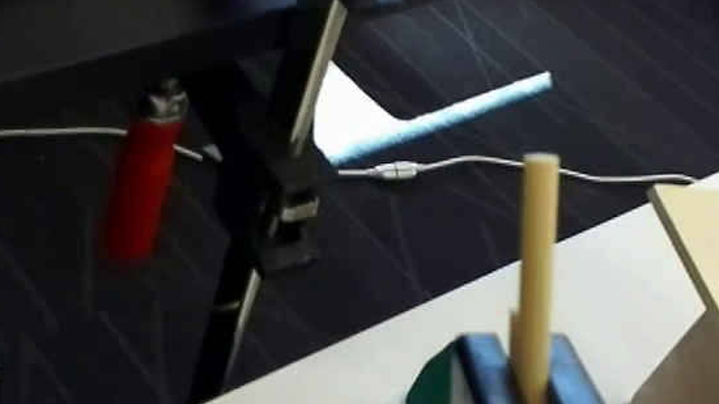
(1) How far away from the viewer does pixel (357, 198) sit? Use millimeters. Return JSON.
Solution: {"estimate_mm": 1683}
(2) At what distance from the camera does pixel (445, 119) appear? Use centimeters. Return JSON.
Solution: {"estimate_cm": 192.3}
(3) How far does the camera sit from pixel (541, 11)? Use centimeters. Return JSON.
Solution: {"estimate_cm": 238.9}
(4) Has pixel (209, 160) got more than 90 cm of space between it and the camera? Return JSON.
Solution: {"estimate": true}
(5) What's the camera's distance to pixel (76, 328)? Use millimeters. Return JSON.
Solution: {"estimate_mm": 1311}
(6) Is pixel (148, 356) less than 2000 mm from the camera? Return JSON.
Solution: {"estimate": true}
